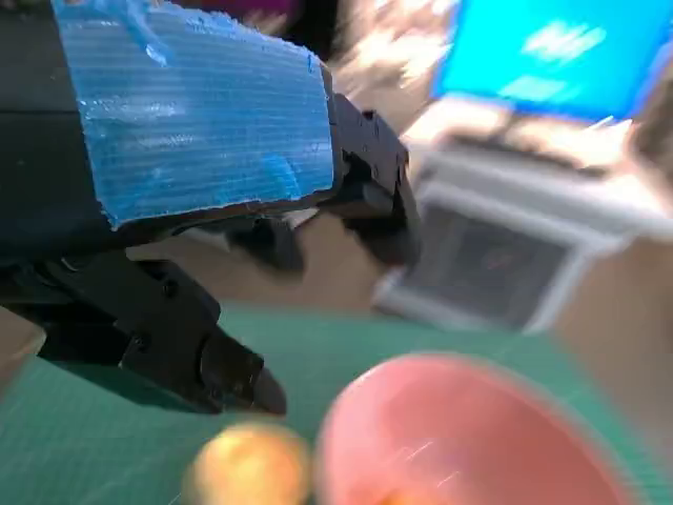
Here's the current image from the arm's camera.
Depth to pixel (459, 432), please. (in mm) roughly 326 mm
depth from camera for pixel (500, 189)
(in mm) roughly 992 mm
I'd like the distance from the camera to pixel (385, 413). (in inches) roughly 12.3 in
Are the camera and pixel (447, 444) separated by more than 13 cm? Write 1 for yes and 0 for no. 1
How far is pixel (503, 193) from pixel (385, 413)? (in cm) roughly 81.9 cm
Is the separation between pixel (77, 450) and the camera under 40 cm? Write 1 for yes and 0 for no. 1
